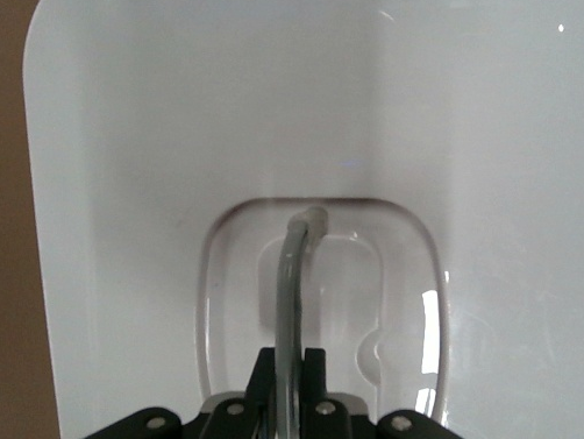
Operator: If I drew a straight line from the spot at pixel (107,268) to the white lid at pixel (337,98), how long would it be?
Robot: Roughly 4.5 inches.
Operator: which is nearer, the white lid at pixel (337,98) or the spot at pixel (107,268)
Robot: The white lid at pixel (337,98).
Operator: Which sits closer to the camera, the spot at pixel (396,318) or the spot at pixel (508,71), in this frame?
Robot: The spot at pixel (508,71).
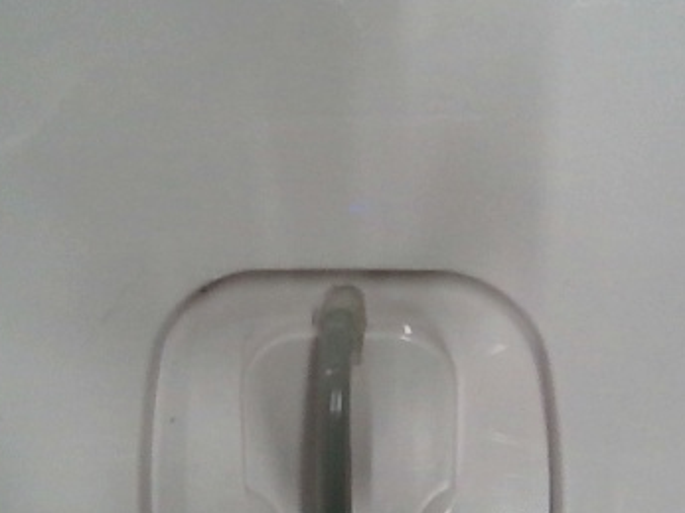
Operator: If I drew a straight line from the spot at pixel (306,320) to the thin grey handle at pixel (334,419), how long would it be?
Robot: Roughly 1.0 inches.
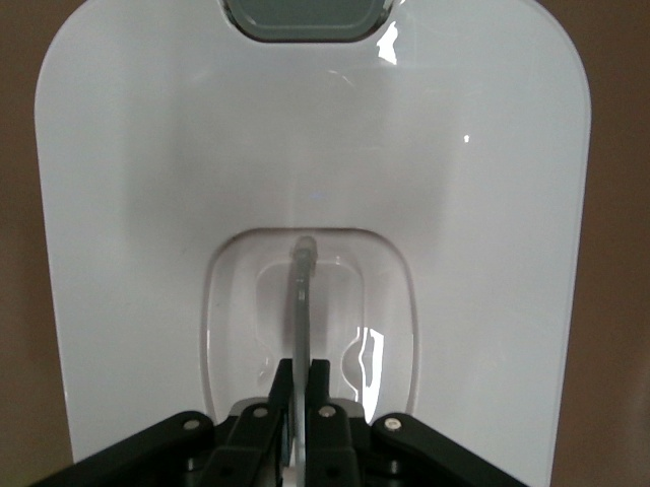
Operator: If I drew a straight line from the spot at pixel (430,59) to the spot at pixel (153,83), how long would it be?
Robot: Roughly 4.4 inches.
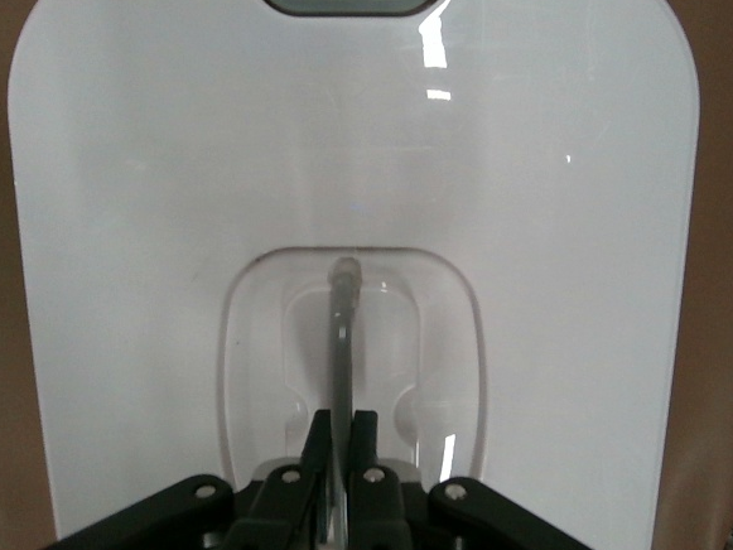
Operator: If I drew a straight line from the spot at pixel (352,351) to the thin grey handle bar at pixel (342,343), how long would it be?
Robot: Roughly 0.5 inches.
